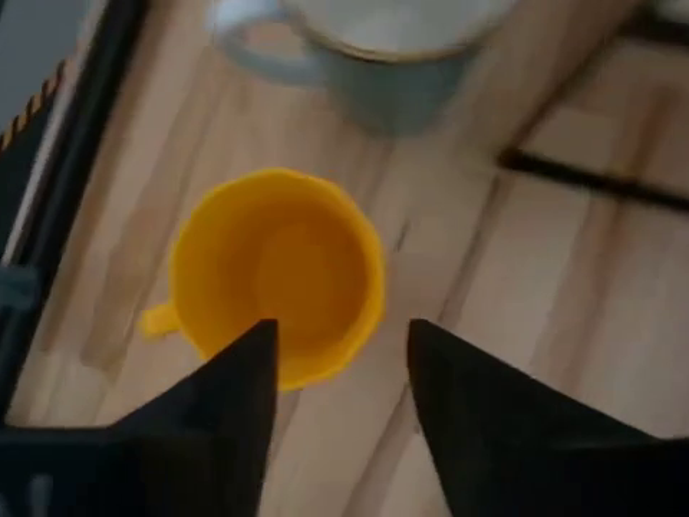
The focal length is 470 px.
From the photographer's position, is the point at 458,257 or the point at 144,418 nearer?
the point at 144,418

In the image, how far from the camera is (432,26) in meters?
0.153

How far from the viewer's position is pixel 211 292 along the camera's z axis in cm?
17.9

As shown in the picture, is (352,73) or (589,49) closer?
(352,73)

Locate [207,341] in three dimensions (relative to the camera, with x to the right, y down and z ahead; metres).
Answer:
(-0.050, 0.030, 0.166)

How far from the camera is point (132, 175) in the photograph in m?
0.277

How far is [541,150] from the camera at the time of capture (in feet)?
0.871

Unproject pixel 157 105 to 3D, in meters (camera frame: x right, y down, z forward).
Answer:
(-0.116, -0.094, 0.278)

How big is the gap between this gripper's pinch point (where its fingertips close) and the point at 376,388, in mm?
164

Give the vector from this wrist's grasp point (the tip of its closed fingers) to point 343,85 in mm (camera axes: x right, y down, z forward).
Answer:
(-2, -94, 90)

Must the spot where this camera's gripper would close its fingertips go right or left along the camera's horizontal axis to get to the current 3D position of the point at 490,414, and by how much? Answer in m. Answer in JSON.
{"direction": "right", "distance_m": 0.020}

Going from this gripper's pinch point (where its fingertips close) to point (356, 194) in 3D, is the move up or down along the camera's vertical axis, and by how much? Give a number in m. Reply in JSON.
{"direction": "up", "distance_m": 0.057}

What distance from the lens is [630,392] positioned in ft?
0.846

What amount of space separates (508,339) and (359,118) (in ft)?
0.480

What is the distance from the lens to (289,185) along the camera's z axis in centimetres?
17.5

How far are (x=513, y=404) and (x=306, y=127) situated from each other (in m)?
0.233

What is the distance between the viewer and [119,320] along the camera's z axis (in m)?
0.272

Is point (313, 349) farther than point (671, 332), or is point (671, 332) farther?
point (671, 332)

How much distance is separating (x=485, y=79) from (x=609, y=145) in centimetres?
7.6

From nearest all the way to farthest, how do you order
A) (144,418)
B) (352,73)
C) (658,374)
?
(144,418)
(352,73)
(658,374)

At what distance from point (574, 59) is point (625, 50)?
0.085 feet

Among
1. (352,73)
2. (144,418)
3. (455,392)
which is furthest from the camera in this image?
(352,73)

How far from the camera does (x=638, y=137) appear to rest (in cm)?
26.2

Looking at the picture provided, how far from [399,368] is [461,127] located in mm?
141

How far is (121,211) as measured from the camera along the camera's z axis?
0.276m

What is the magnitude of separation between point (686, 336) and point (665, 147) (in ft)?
0.333

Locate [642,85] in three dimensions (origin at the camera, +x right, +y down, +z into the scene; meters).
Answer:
(0.160, -0.094, 0.263)
